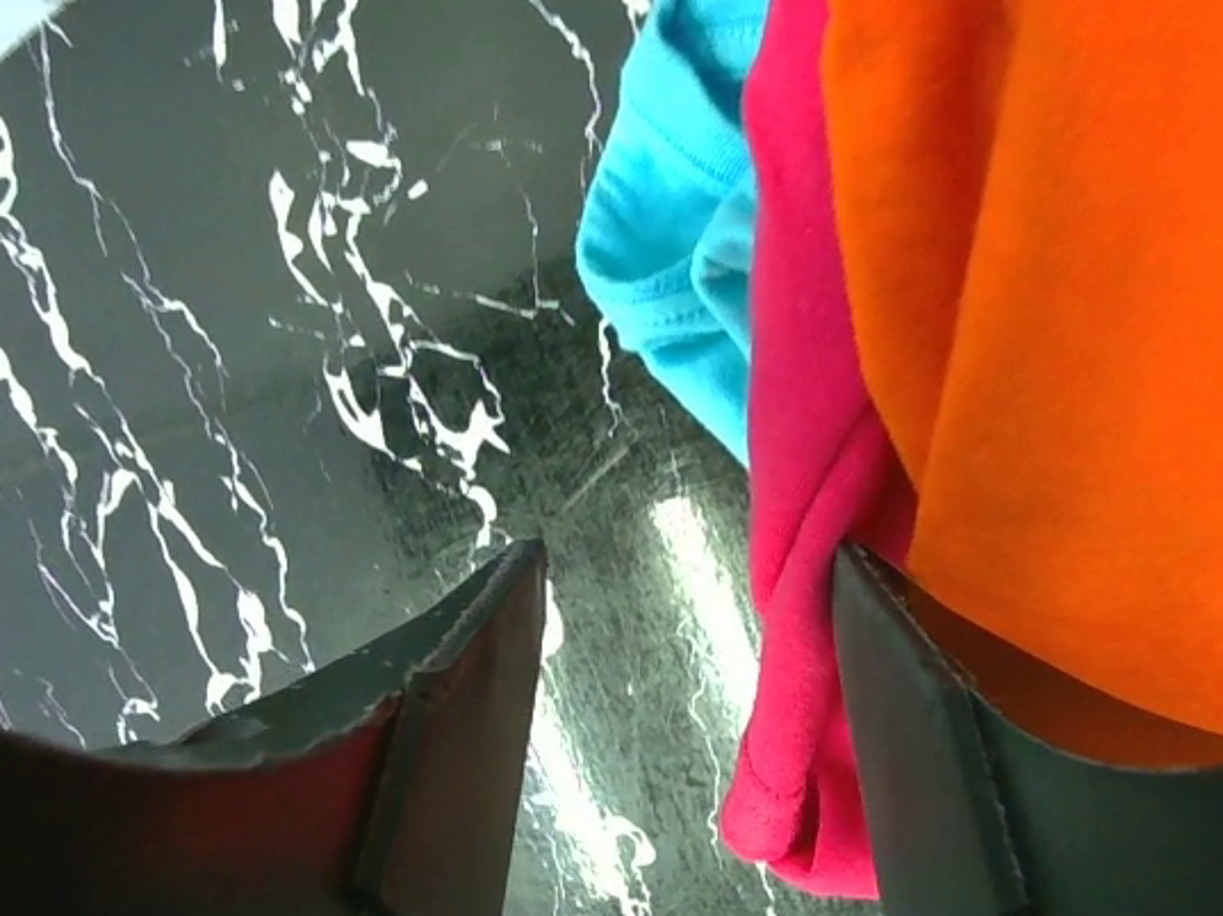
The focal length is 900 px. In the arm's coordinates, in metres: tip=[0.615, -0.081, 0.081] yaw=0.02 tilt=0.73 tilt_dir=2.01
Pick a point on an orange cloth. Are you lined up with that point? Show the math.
Orange cloth: pixel (1121, 110)
Where the gripper would land if lowered vertically: (784, 468)
Error right in the picture ≈ 0.060 m
Error up in the picture ≈ 0.066 m
Picture right, in the arm's axes = (cos(yaw), sin(yaw)) = (cos(0.02), sin(0.02)) = (1.000, 0.020)
Picture up, in the arm's axes = (-sin(yaw), cos(yaw)) = (-0.020, 1.000)
Move = error right × picture right + error up × picture up = 0.060 × (1.000, 0.020) + 0.066 × (-0.020, 1.000) = (0.059, 0.067) m
Target = tip + move = (0.615, -0.081) + (0.059, 0.067) = (0.674, -0.014) m
Distance to move = √(0.059² + 0.067²) = 0.089 m
Lined up (within 0.02 m)? 0.089 ≥ 0.02, so no
